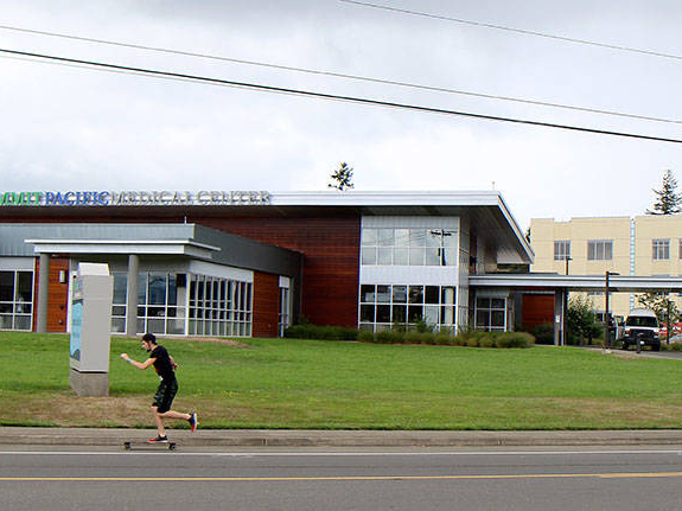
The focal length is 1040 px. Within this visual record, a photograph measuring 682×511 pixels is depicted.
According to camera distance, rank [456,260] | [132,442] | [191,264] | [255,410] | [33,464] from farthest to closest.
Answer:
1. [456,260]
2. [191,264]
3. [255,410]
4. [132,442]
5. [33,464]

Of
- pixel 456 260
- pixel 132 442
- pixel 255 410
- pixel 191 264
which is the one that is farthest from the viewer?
pixel 456 260

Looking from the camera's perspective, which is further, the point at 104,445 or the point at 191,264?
the point at 191,264

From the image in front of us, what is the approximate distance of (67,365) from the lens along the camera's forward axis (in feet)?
80.8

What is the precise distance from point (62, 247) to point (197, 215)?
12294 mm

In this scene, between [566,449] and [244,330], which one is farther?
[244,330]

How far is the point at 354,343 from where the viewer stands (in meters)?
44.1

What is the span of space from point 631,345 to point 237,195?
24.1 meters

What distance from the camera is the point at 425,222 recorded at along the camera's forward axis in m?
48.2

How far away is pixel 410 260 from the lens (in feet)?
158

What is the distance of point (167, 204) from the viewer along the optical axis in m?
48.4

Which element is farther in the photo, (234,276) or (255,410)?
(234,276)

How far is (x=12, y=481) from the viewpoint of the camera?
1011 cm

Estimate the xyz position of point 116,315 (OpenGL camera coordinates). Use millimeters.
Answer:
(-8662, -2337, -40243)

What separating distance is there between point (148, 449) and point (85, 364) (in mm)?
4778

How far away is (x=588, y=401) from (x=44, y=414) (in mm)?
10791

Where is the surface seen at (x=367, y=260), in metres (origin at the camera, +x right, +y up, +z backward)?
(1.23, -0.22, -48.80)

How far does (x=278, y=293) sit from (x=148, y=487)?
37.3m

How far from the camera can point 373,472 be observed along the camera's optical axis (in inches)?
453

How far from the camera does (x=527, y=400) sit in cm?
2083

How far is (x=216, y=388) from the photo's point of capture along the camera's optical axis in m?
20.3

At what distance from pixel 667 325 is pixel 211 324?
41598mm

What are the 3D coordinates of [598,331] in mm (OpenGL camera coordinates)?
(16481, -4856, -66225)
